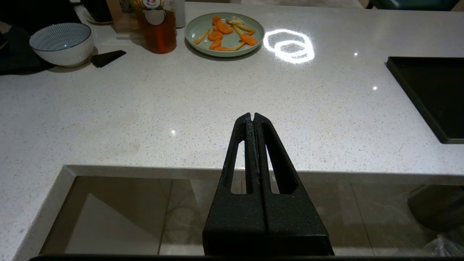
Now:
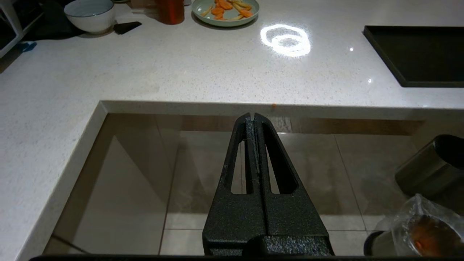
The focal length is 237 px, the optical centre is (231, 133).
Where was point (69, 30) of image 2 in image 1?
[38, 63]
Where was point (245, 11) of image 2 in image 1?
[248, 37]
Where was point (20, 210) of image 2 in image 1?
out of view
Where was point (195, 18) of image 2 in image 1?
[189, 46]
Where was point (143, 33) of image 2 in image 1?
[126, 65]
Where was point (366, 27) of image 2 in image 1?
[390, 58]
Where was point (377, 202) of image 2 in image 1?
[388, 232]
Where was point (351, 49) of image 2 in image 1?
[374, 88]
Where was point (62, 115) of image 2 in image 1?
[12, 190]
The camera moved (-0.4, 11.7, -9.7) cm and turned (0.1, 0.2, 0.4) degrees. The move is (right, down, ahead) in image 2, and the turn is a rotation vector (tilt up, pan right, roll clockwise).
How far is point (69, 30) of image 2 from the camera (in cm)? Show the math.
In image 1: (38, 63)
Lens distortion: small
With the camera's turn undone = (38, 63) rotated by (-0.1, -0.2, -0.4) degrees = (36, 65)
Shift in y = 65 - 30 = 35 px
Pixels from centre = 65 - 133 = -68 px
Depth = (focal length * move down - pixels from centre * move ahead) / shift = (237 * 11.7 - (-68) * (-9.7)) / 35 = (2772.9 - 659.6) / 35 = 2113.3 / 35 = 60.4 cm
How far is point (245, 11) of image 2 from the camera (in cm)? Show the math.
In image 1: (248, 37)
Lens distortion: small
With the camera's turn undone = (248, 37) rotated by (-0.1, -0.2, -0.4) degrees = (246, 37)
Shift in y = 37 - 11 = 26 px
Pixels from centre = 37 - 133 = -96 px
Depth = (focal length * move down - pixels from centre * move ahead) / shift = (237 * 11.7 - (-96) * (-9.7)) / 26 = (2772.9 - 931.2) / 26 = 1841.7 / 26 = 70.8 cm
